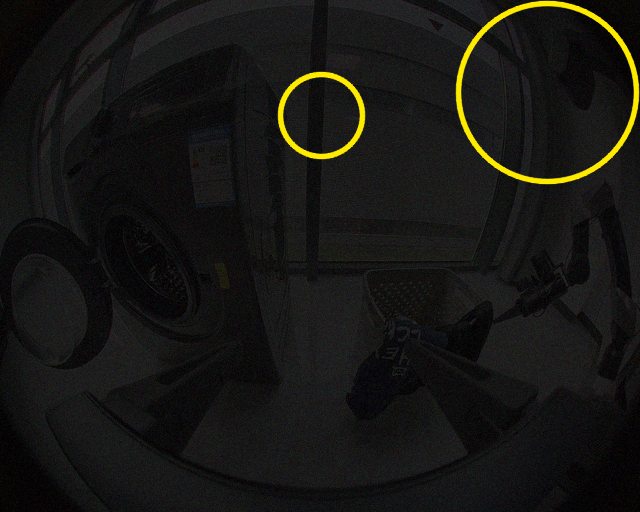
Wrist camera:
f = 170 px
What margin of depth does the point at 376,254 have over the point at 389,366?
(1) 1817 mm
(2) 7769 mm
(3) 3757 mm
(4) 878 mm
(4) 878 mm
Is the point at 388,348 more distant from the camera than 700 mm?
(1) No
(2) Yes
(1) No
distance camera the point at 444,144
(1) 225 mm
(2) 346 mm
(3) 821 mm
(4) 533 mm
(3) 821 mm
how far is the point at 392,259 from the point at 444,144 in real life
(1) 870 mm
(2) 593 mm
(1) 870 mm
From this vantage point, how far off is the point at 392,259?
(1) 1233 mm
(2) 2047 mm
(1) 1233 mm
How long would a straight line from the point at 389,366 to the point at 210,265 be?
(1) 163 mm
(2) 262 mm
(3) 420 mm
(3) 420 mm
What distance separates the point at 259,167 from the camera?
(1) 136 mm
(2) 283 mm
(2) 283 mm
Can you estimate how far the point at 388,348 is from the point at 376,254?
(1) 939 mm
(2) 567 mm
(1) 939 mm
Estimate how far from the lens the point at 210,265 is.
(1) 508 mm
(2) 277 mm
(2) 277 mm
